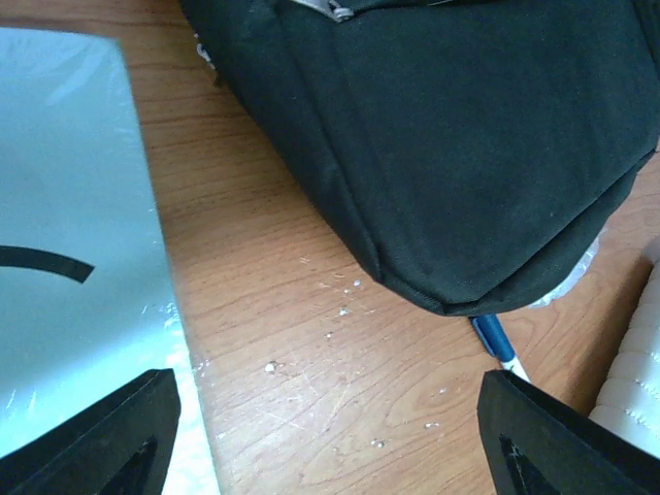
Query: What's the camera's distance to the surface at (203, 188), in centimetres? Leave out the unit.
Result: 15.6
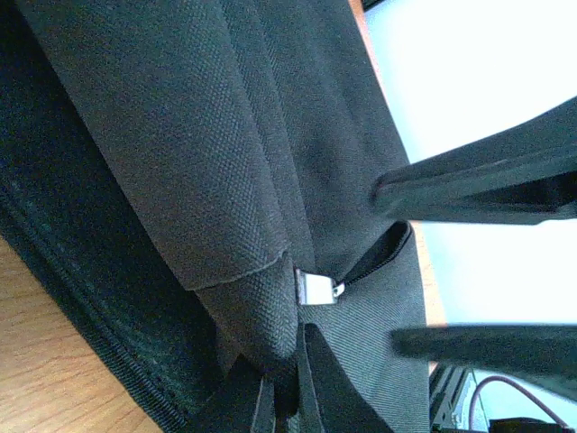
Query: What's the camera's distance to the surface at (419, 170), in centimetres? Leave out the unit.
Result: 8.4
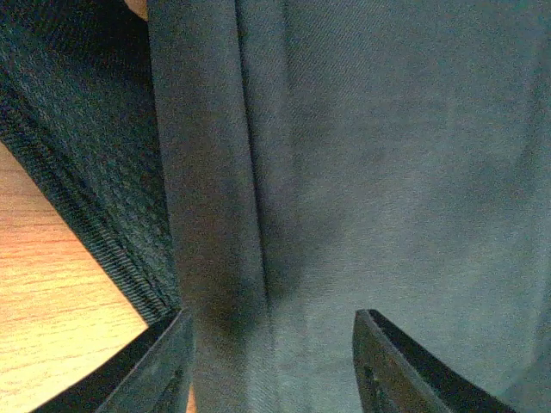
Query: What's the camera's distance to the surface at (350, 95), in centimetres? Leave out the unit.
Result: 14.4
